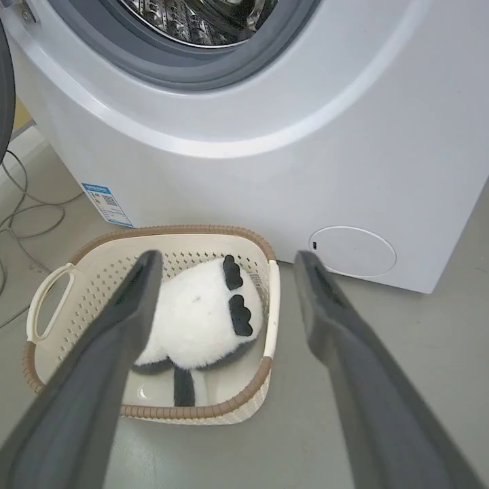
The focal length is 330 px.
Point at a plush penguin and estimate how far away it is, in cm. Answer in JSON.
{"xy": [209, 318], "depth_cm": 41.0}
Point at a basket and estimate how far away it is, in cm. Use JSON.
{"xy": [191, 245], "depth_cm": 48.5}
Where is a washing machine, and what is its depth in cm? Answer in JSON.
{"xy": [299, 119], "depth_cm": 35.1}
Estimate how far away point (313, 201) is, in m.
0.410
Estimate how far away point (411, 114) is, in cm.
28.5
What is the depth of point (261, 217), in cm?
47.6
